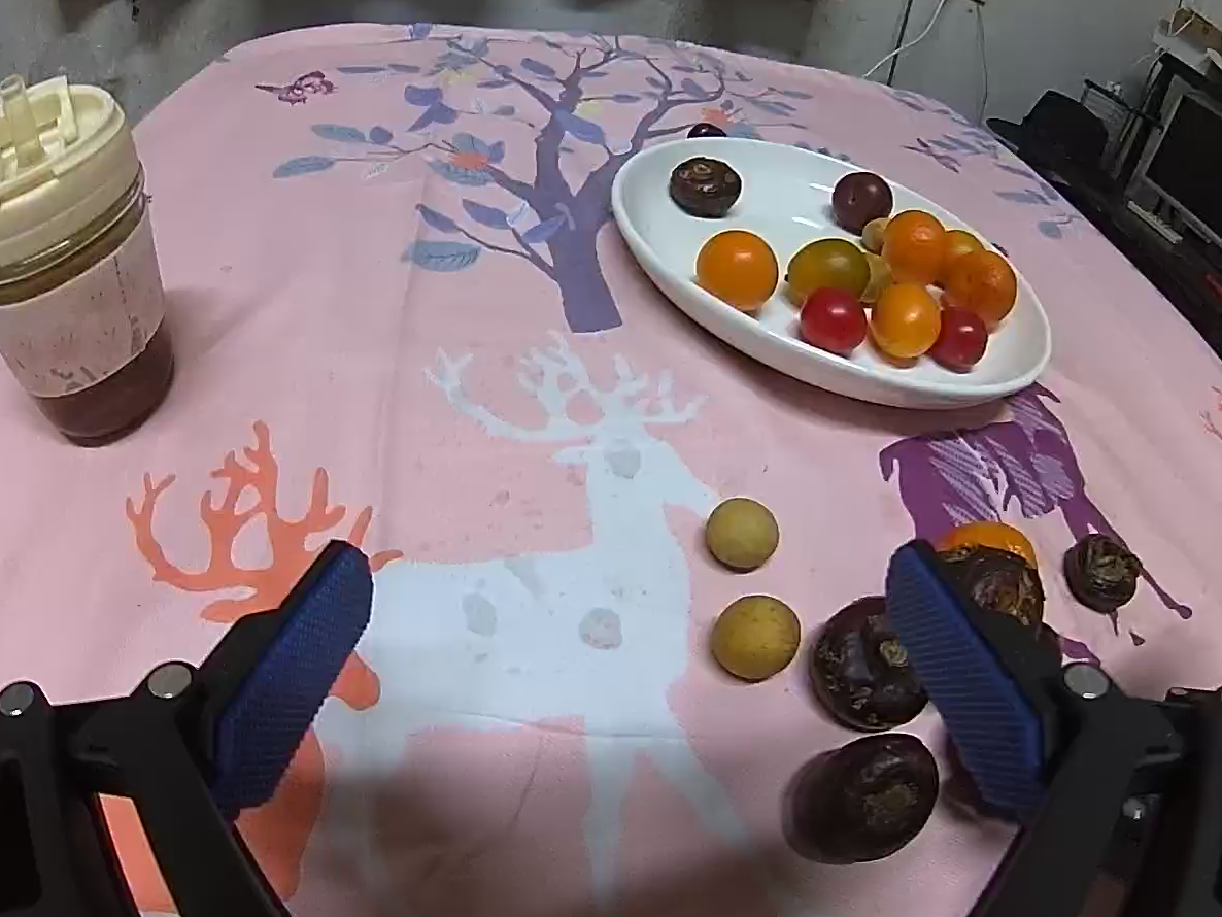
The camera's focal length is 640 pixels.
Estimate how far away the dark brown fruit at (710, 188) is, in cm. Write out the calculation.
True size ≈ 4.2 cm
Opposite edges: (670, 178), (739, 195)
Apparent size = √((739 - 670)² + (195 - 178)²) = 71 px
Depth = focal length · true size / apparent size = 640 · 4.2 / 71 = 37.9 cm
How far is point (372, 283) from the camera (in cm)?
27.4
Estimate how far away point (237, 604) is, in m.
0.15
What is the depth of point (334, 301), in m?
0.26
